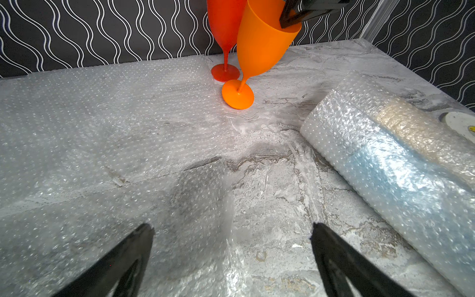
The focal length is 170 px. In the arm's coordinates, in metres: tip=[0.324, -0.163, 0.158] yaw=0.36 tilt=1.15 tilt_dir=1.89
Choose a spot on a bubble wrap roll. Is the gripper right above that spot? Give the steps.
Bubble wrap roll: at (398, 164)
Spot straight below the gripper: (223, 261)
Gap right in the image ≈ 0.215 m
Gap up in the image ≈ 0.091 m
Image right, in the arm's axes = (cos(yaw), sin(yaw)) = (cos(0.36), sin(0.36)) = (0.936, 0.352)
Image up, in the arm's axes = (-sin(yaw), cos(yaw)) = (-0.352, 0.936)
Move = gap right × image right + gap up × image up = 0.215 × (0.936, 0.352) + 0.091 × (-0.352, 0.936) = (0.169, 0.161) m
Goal = tip + move = (0.324, -0.163) + (0.169, 0.161) = (0.493, -0.002) m
Length of the move = √(0.169² + 0.161²) = 0.233 m
Lined up (within 0.02 m)? 0.233 ≥ 0.02, so no
